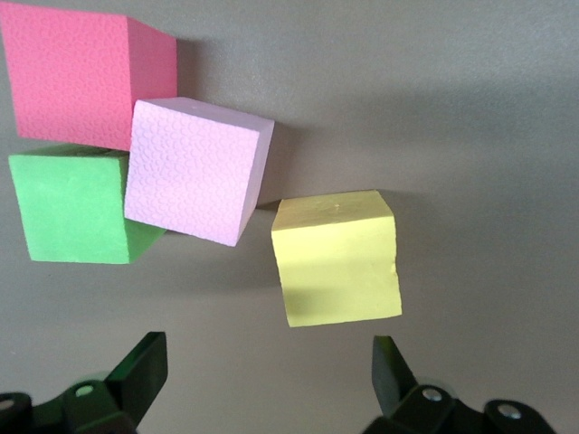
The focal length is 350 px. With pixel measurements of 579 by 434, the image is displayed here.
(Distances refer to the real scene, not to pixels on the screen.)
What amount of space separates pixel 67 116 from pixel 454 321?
27.5 centimetres

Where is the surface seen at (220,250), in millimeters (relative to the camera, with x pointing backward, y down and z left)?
(-252, 21, 52)

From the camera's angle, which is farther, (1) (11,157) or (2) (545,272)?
(2) (545,272)

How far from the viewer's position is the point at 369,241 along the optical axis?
0.178 m

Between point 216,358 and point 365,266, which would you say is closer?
point 365,266

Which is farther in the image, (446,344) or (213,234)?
(446,344)

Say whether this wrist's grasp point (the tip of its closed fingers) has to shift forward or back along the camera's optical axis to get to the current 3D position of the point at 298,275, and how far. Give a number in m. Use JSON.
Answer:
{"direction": "forward", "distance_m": 0.022}

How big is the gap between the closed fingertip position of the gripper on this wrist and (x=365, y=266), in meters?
0.065

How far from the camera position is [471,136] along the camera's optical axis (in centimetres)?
21.3

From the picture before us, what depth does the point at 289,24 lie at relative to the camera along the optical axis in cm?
20.1

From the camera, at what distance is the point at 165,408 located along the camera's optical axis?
306mm

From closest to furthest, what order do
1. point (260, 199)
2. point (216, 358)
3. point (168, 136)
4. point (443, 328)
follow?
point (168, 136), point (260, 199), point (443, 328), point (216, 358)

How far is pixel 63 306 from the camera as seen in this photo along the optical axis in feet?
0.914

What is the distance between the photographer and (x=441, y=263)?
0.794ft

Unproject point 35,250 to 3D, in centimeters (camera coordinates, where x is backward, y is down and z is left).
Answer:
(-19.5, 1.7, 14.4)

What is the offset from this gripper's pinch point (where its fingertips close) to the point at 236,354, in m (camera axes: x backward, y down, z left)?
(-0.117, 0.045, 0.034)

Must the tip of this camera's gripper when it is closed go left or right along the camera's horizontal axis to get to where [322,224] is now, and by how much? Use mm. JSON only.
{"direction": "right", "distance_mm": 26}

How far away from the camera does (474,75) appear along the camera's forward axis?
20.2cm

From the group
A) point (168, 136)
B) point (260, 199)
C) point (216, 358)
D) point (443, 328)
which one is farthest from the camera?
point (216, 358)

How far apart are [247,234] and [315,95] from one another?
103mm

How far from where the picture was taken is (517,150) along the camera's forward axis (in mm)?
214

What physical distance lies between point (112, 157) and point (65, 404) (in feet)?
0.384

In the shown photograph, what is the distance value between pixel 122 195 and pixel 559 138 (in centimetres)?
25.4

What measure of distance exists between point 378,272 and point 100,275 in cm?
20.9

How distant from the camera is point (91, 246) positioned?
19.1 cm

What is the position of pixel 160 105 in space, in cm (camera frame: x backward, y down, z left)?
(-16.5, -5.5, 6.2)

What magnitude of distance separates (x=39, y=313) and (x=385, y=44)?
325 mm
